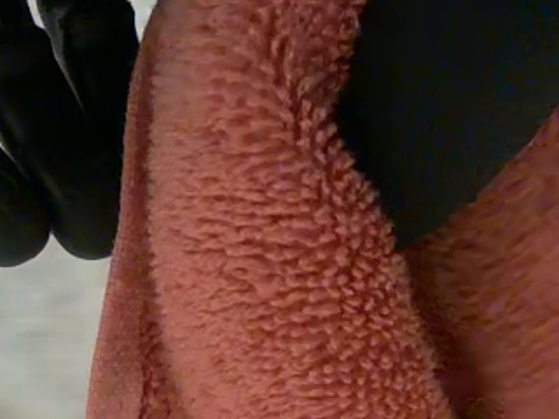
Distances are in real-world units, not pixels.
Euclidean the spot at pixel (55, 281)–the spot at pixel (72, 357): 7.2 centimeters
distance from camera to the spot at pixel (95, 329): 62.5 centimeters
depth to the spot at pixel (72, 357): 60.9 centimeters
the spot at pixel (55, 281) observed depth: 60.6 centimeters
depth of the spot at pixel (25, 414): 57.5 centimeters
